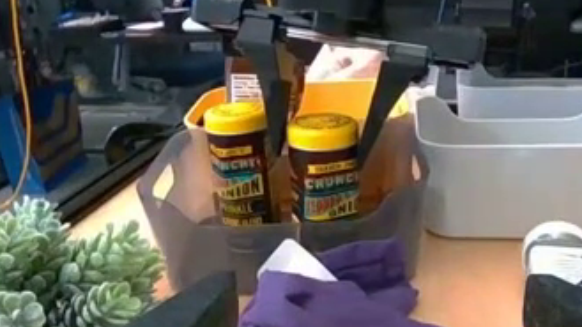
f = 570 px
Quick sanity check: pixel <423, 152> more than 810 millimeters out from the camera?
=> no
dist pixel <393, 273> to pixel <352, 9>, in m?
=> It comes to 0.175 meters.
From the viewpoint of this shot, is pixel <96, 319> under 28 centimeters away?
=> yes
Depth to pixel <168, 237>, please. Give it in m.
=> It's 0.387 meters away.
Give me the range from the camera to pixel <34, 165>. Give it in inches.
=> 109.2 inches, roughly.
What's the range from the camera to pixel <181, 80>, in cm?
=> Around 321.8 centimeters.
